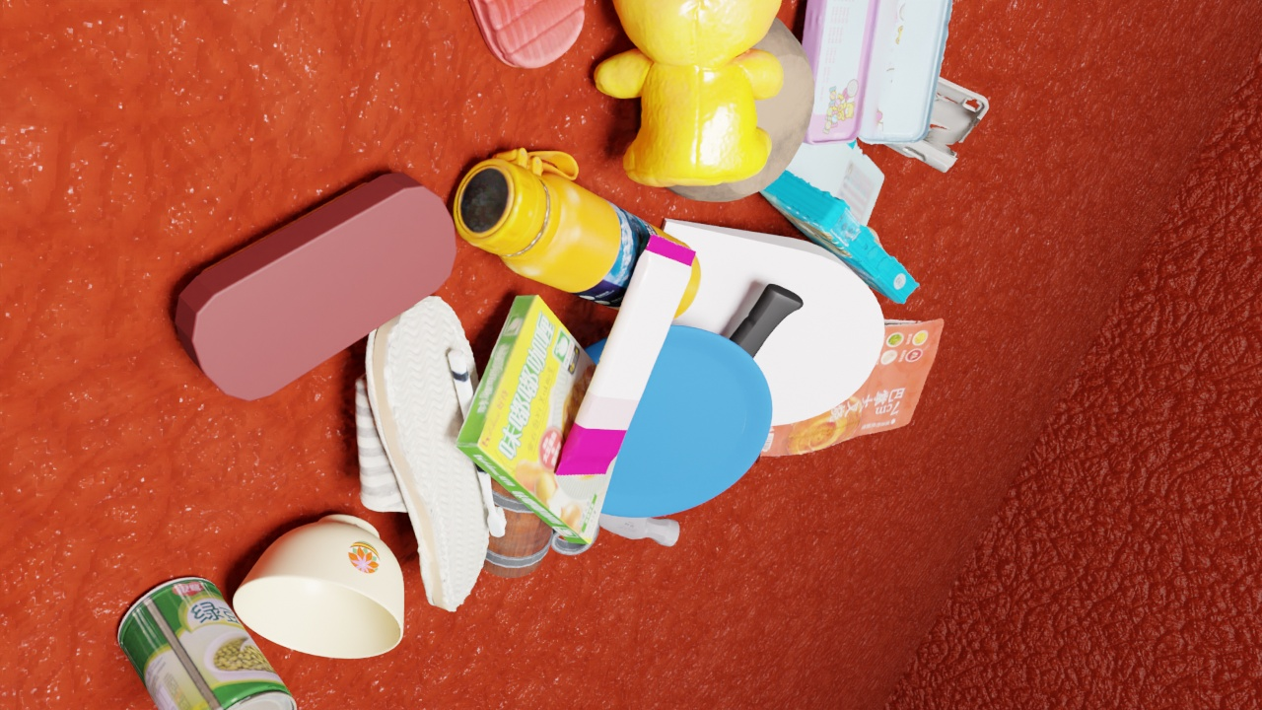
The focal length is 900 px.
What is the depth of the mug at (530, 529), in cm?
79.6
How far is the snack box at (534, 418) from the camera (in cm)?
71.2
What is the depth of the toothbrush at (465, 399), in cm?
68.7
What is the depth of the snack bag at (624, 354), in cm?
70.2
